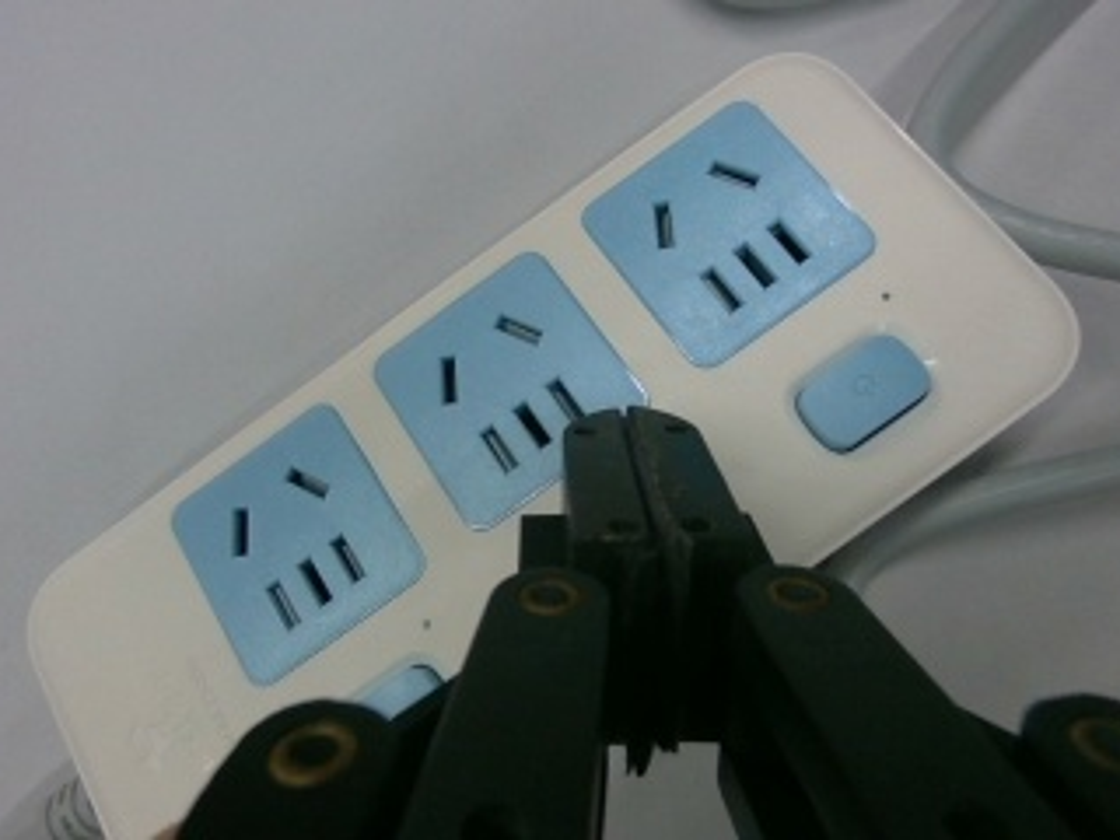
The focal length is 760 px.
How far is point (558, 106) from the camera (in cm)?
16.6
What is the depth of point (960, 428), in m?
0.109
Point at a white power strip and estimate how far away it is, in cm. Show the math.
Location: (558, 421)
Endpoints: (95, 797), (954, 193)
Size in the image = √((954 - 95)² + (797 - 193)²) = 1050 px
Real size ≈ 16.4 cm
Depth = focal length × real size / size in the image = 760 × 16.4 / 1050 = 11.9 cm
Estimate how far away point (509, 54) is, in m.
0.171
